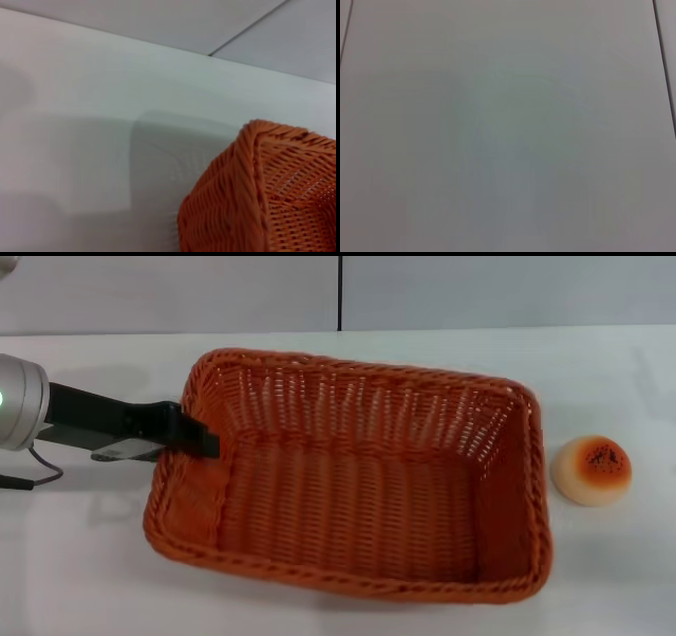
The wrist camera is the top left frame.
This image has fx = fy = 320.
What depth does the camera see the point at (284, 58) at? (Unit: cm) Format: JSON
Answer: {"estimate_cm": 40.4}
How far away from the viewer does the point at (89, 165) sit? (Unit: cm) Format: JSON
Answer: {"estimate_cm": 23.5}
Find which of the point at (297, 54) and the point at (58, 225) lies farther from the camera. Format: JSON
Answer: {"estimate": "point at (297, 54)"}
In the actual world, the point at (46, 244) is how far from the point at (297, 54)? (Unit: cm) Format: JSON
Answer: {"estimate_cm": 35.3}
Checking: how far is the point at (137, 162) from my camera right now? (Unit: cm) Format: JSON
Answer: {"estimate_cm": 26.0}
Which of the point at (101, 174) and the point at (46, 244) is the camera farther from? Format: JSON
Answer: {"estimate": "point at (101, 174)"}
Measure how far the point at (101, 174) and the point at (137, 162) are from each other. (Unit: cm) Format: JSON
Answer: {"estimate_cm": 3.4}
